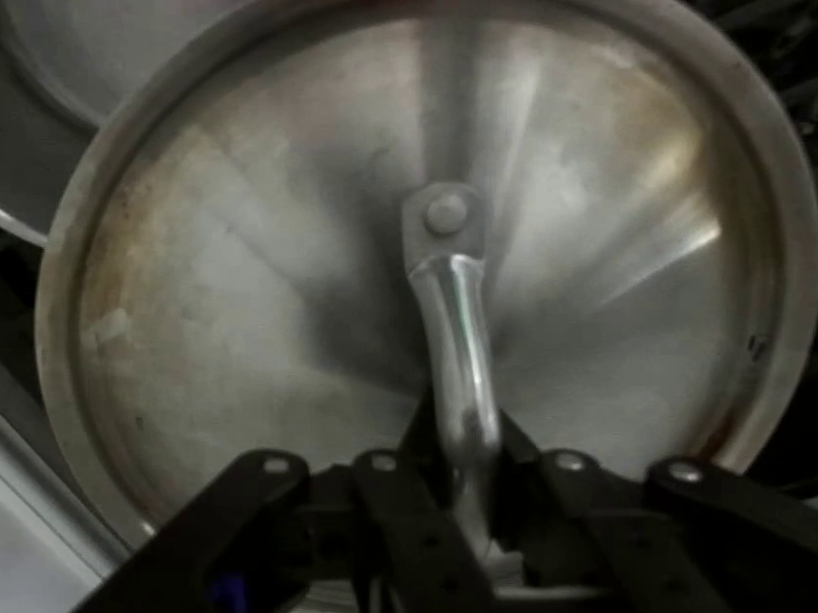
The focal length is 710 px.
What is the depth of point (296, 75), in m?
0.15
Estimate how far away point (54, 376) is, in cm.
16.6
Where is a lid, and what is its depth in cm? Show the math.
Pixel: (271, 289)
Edge pixels: (40, 291), (816, 198)
Apparent size = sqrt((816 - 40)^2 + (291 - 198)^2) = 782 px
Physical size: about 17.5 cm
Distance = focal length * physical size / apparent size = 710 * 17.5 / 782 = 15.9 cm
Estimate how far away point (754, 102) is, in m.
0.15
